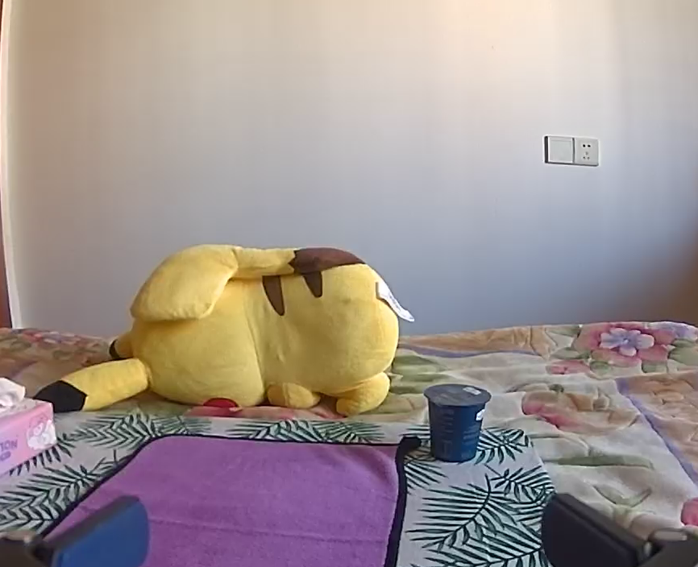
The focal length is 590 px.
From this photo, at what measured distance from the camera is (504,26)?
1.642 meters

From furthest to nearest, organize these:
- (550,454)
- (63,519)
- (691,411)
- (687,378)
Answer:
1. (687,378)
2. (691,411)
3. (550,454)
4. (63,519)

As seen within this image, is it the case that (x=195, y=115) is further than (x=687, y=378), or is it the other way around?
(x=195, y=115)

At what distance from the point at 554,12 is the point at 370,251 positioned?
3.098 feet

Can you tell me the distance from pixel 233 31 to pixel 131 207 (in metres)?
0.646

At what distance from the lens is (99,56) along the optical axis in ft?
5.829

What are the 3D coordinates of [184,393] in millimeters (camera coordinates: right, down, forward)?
(-221, 144, 769)

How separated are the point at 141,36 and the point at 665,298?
6.113 ft

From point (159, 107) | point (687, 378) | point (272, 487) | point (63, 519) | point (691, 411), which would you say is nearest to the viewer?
point (63, 519)

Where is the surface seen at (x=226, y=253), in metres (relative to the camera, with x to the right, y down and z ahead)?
(-0.170, -0.044, 0.822)

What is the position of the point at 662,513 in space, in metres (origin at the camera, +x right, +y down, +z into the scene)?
(0.303, 0.212, 0.484)

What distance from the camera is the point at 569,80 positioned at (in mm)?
1645

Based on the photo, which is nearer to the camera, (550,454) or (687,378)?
(550,454)

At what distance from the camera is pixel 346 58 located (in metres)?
1.708

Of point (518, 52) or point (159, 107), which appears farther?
point (159, 107)

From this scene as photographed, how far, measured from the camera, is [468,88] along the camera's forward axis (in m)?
1.685

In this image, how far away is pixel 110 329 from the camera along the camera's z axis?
6.318ft

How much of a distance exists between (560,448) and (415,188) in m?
1.209

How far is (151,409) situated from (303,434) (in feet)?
0.747

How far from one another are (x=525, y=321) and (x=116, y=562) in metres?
1.766

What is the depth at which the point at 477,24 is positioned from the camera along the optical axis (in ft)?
5.415

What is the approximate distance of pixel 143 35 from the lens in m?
1.752

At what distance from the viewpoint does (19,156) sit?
1.860m
